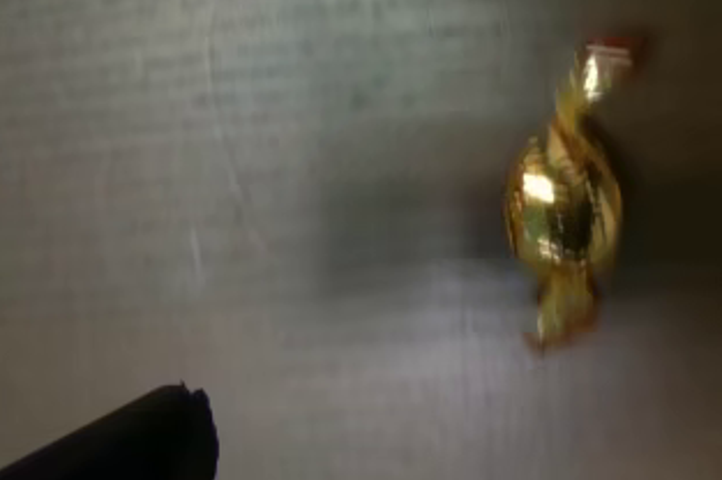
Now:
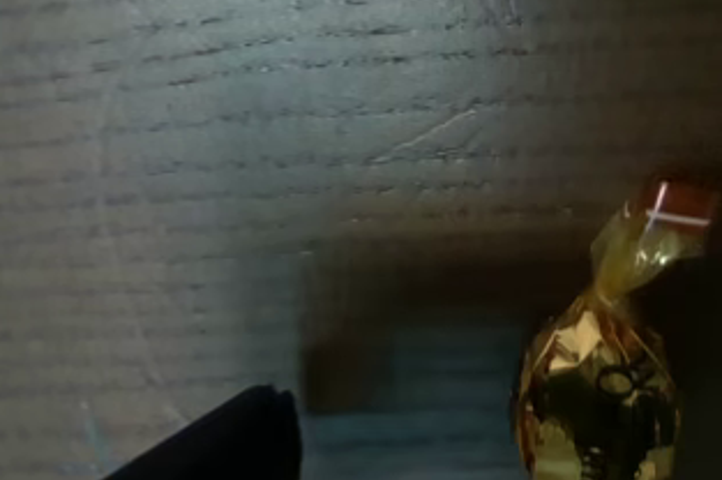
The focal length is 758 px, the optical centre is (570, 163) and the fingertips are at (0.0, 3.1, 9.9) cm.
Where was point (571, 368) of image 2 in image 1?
[541, 169]
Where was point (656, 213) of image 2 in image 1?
[593, 50]
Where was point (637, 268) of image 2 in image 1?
[584, 98]
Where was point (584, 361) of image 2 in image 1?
[550, 166]
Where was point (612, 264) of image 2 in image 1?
[567, 99]
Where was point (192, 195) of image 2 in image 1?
[274, 73]
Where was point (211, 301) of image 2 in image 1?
[285, 150]
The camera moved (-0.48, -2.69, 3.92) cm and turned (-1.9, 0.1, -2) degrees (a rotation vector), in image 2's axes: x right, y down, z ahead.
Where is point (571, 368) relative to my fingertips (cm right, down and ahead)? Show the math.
Match in image 1: (541, 169)
Lens distortion: small
Without the rotation = (541, 169) rotated by (1.9, -0.1, 2) degrees = (540, 143)
Disparity in y = 143 − 368 = -225 px
Pixels from centre = 143 − 163 = -20 px
Depth = (focal length × move down − pixels from centre × move ahead) / disparity = (758 × (-2.69) − (-20) × 3.92) / (-225) = (-2039.02 − (-78.4)) / (-225) = -1960.62 / (-225) = 8.7 cm
Right of the camera = (x − centre x) × depth / focal length = (571 − 570) × 8.7 / 758 = 0.0 cm
Down from the camera = (y − centre y) × depth / focal length = (368 − 163) × 8.7 / 758 = 2.4 cm
From the fingertips = (right, down, depth) − fingertips = (0.0, 2.4, 8.7) − (0.0, 3.1, 9.9) = (0.0, -0.7, -1.2) cm
Is that point where the fingertips would close? maybe
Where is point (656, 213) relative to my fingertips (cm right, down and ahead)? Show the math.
Match in image 1: (593, 50)
Lens distortion: small
Without the rotation = (593, 50) rotated by (1.9, -0.1, 2) degrees = (596, 25)
Disparity in y = 25 − 213 = -188 px
Pixels from centre = 25 − 163 = -138 px
Depth = (focal length × move down − pixels from centre × move ahead) / disparity = (758 × (-2.69) − (-138) × 3.92) / (-188) = (-2039.02 − (-540.96)) / (-188) = -1498.06 / (-188) = 8.0 cm
Right of the camera = (x − centre x) × depth / focal length = (656 − 570) × 8.0 / 758 = 0.9 cm
Down from the camera = (y − centre y) × depth / focal length = (213 − 163) × 8.0 / 758 = 0.5 cm
From the fingertips = (right, down, depth) − fingertips = (0.9, 0.5, 8.0) − (0.0, 3.1, 9.9) = (0.9, -2.6, -1.9) cm
Is that point where the fingertips would close? no
